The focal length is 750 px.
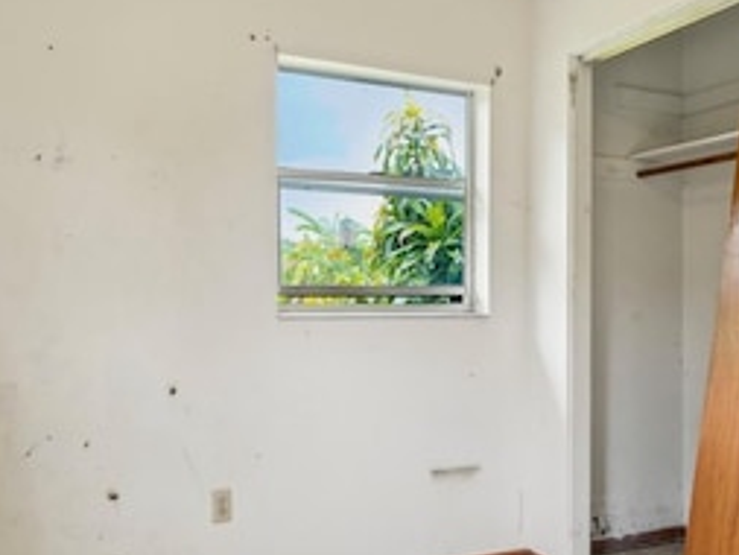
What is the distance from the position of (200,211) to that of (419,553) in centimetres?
155

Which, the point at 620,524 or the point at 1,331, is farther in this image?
the point at 620,524

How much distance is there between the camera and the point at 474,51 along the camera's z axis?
3032 mm

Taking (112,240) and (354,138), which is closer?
(112,240)

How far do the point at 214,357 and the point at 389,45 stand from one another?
1.35 metres

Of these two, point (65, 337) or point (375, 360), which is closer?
point (65, 337)

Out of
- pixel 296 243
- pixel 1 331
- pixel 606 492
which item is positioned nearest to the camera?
pixel 1 331

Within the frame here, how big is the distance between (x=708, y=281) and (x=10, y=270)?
9.53 feet

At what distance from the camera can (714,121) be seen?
3.41 m

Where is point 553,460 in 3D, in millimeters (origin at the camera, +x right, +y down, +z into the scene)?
(728, 726, 2937)

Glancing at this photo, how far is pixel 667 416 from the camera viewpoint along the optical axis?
11.3 feet

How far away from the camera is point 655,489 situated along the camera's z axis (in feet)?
11.2

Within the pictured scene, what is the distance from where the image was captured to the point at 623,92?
11.2 ft

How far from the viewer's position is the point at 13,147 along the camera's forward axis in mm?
2317

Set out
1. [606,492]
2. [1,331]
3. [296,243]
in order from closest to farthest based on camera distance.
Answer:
[1,331] < [296,243] < [606,492]

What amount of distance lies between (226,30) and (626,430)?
2.39m

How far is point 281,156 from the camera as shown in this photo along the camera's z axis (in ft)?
8.98

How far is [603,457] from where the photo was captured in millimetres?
3299

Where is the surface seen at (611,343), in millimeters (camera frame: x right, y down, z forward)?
(1088, 300, 3346)

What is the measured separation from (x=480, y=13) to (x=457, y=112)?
1.31 feet

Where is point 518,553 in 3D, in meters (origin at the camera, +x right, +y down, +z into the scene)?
(0.62, 1.15, 3.06)

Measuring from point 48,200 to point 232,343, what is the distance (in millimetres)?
750

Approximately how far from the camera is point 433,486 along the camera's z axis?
2.92 metres
